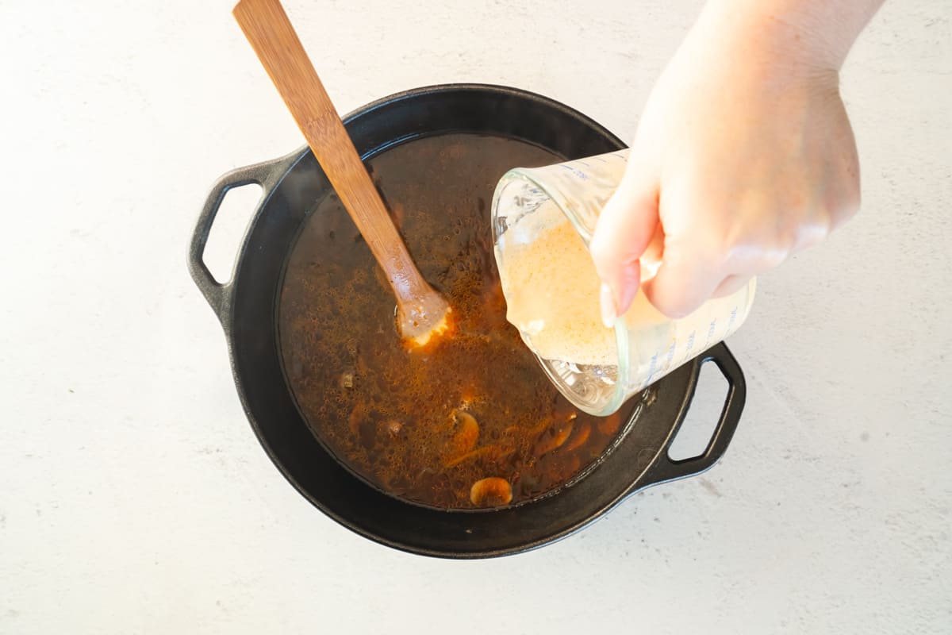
I need the width of the cast iron skillet at (276,397). Report lengths in cm.
27.0 cm
Need the closer of the cast iron skillet at (276,397) and the glass measuring cup to the camera.
the glass measuring cup
